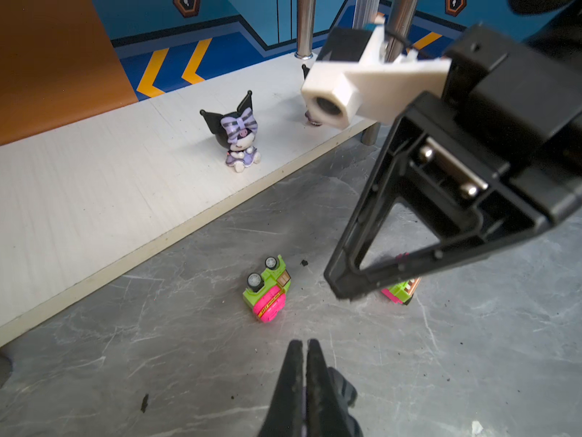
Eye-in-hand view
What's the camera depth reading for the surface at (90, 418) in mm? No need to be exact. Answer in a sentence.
It's roughly 192 mm from the lens.
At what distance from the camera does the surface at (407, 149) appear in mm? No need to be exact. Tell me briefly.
107 mm.
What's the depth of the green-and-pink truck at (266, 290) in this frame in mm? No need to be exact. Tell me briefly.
222 mm.
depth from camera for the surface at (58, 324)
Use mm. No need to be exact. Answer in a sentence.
The surface at (58, 324) sits about 229 mm away.
